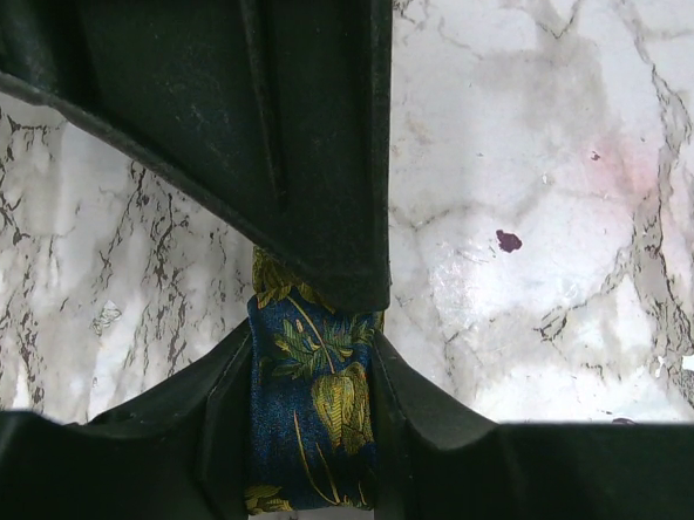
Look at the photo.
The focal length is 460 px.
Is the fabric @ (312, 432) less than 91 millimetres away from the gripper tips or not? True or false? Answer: True.
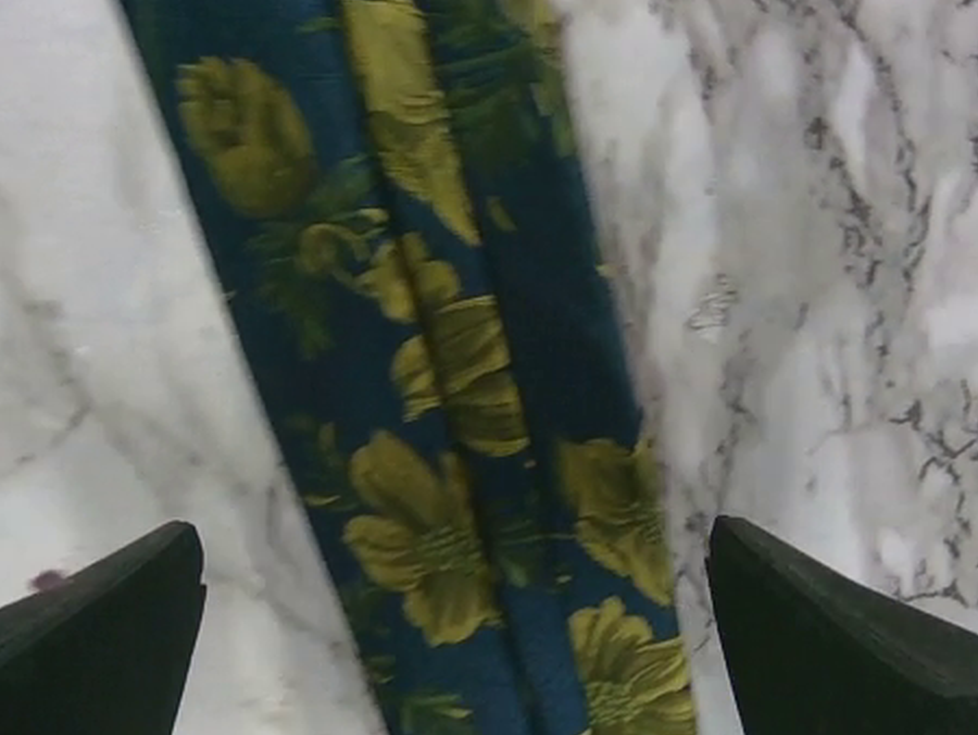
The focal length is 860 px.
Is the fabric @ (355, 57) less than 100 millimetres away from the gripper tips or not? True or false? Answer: True.
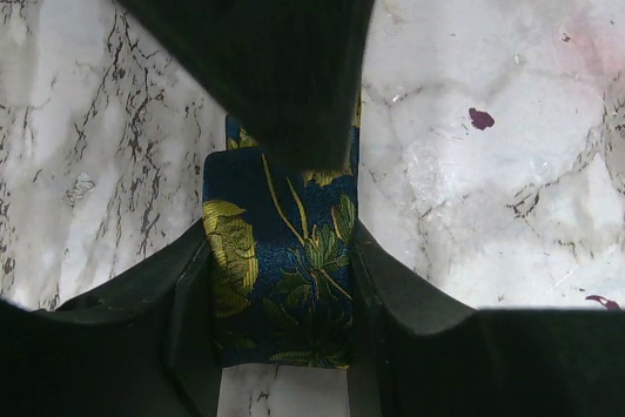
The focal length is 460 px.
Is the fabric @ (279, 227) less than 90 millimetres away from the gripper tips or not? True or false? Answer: True.
